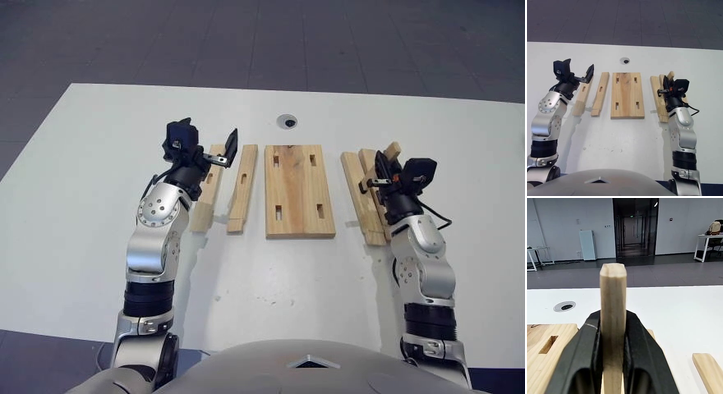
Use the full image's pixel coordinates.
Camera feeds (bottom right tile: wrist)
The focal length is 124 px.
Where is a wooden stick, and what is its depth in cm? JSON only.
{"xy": [613, 292], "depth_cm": 6.2}
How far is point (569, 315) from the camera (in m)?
0.265
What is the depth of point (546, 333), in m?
0.186
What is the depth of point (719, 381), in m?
0.122
